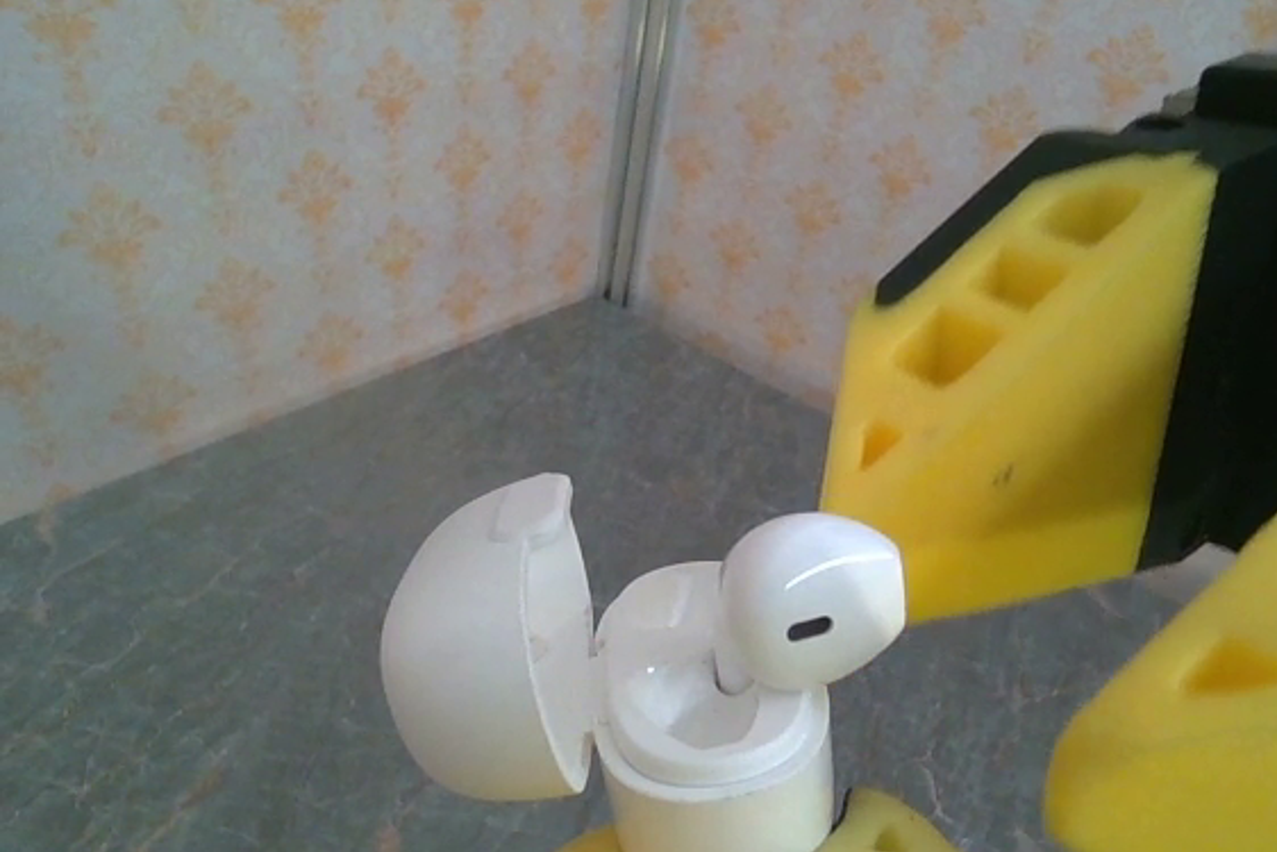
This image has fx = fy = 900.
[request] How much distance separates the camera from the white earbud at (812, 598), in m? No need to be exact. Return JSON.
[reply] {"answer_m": 0.07}
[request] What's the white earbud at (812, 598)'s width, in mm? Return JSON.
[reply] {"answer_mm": 16}
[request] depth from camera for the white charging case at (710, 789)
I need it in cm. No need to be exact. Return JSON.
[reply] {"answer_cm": 7}
